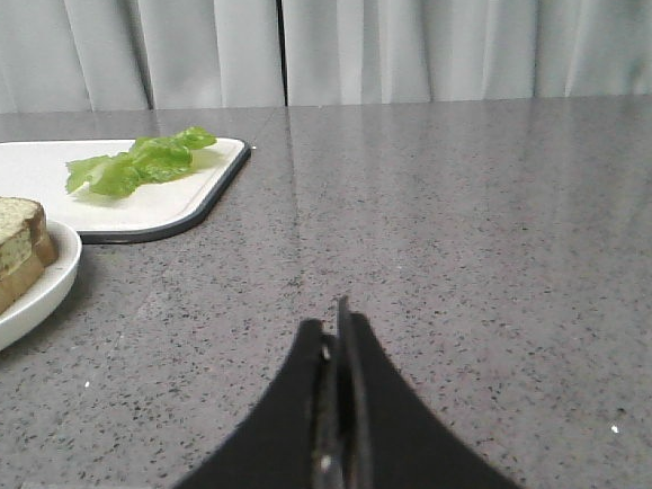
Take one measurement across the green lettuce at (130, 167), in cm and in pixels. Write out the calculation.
True size ≈ 13.6 cm
Opposite edges: (67, 189), (215, 139)
Apparent size = sqrt((215 - 67)^2 + (189 - 139)^2) = 156 px
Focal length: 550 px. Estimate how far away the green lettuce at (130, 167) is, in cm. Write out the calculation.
Distance from the camera = focal length * true size / apparent size = 550 * 13.6 / 156 = 47.9 cm
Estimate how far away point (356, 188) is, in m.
0.47
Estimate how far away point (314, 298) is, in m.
0.32
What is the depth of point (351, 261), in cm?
35.3
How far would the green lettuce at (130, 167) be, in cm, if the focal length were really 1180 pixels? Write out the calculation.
Distance from the camera = focal length * true size / apparent size = 1180 * 13.6 / 156 = 102.9 cm
